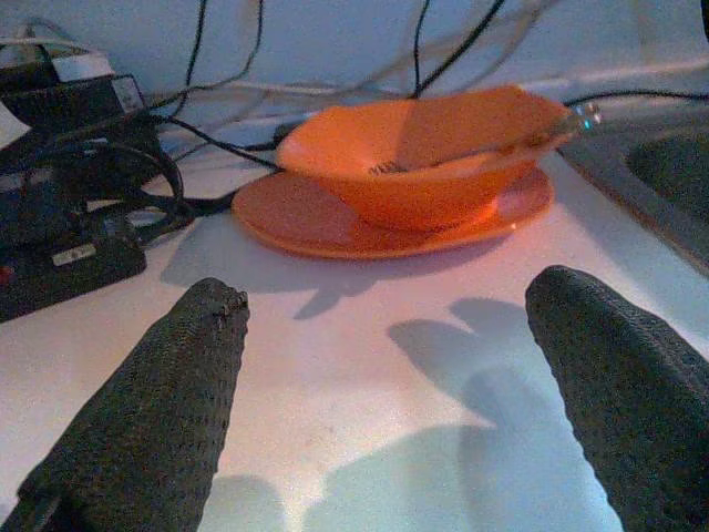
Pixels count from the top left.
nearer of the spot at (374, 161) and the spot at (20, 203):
the spot at (20, 203)
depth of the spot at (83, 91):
41 centimeters
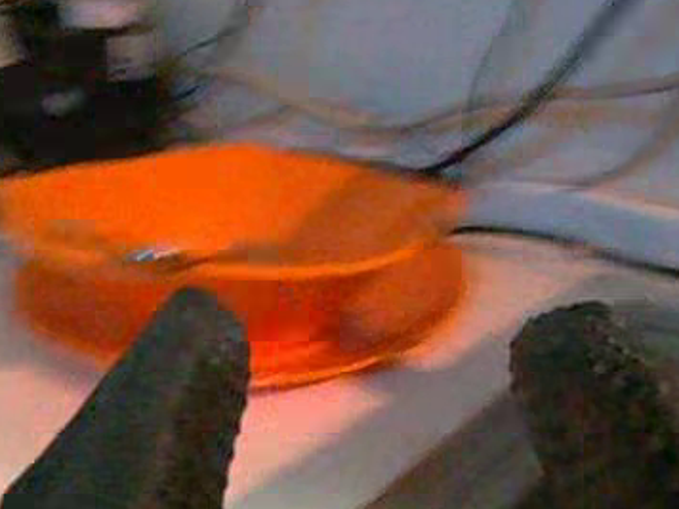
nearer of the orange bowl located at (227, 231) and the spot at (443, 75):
the orange bowl located at (227, 231)
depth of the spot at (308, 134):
58 centimeters
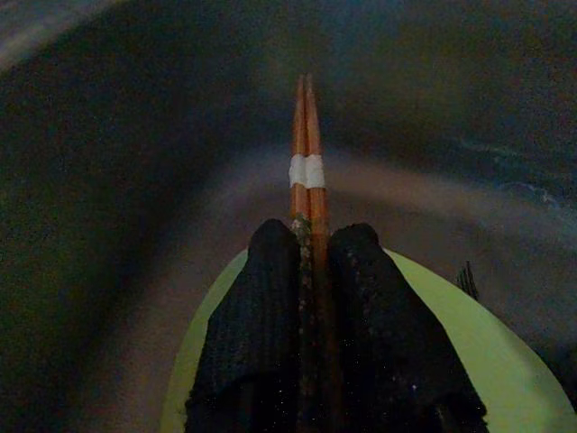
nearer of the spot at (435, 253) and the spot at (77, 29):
the spot at (77, 29)
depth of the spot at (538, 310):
25 centimeters
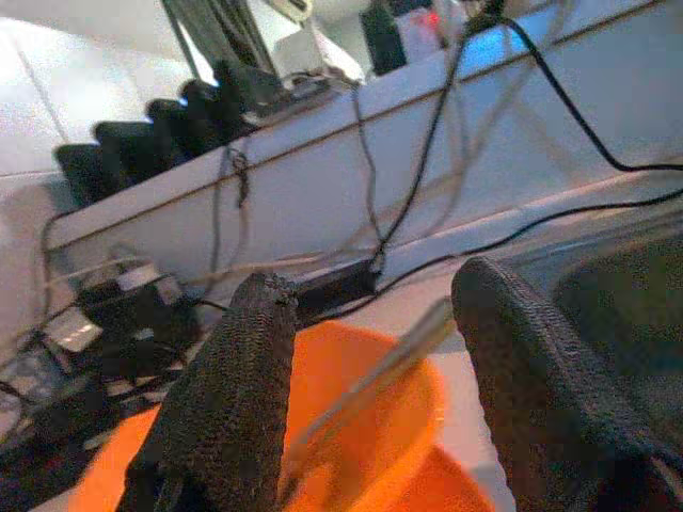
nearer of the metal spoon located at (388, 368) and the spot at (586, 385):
the spot at (586, 385)
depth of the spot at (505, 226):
51 centimeters
